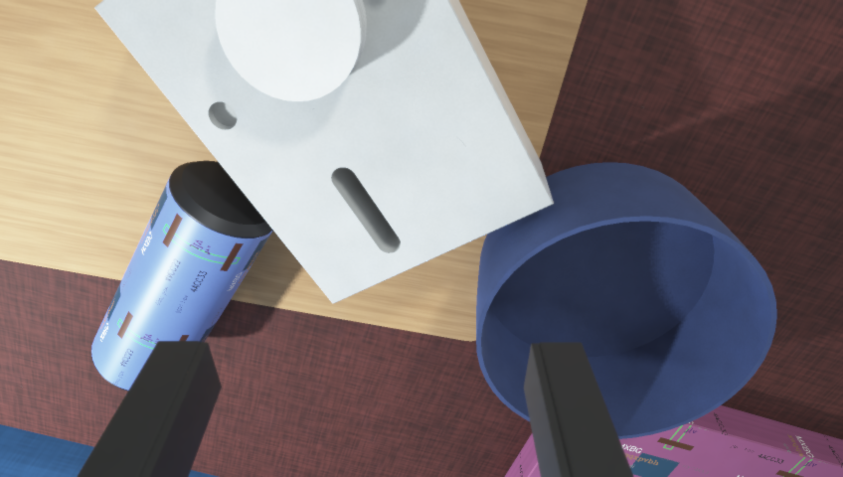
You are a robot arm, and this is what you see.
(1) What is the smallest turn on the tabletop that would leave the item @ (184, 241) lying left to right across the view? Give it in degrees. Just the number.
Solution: 56
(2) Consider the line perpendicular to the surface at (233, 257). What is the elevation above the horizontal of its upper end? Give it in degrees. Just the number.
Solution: 49
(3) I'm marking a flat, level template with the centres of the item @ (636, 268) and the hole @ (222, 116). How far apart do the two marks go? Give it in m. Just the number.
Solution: 0.20
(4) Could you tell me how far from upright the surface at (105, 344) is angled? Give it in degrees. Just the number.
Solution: 51
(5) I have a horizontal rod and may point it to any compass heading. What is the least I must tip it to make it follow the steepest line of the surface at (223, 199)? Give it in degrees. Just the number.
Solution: 90
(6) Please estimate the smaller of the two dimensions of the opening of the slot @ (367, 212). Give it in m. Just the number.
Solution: 0.01
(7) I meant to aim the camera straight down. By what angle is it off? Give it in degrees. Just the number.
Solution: 31
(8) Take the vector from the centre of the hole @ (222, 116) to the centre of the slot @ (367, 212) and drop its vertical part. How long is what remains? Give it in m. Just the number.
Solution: 0.07
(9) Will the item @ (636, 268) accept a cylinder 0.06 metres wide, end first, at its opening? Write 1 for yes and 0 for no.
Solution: 1
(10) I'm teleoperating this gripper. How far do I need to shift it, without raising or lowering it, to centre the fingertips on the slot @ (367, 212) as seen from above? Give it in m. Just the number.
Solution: 0.04
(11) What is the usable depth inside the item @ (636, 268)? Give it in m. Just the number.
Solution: 0.06
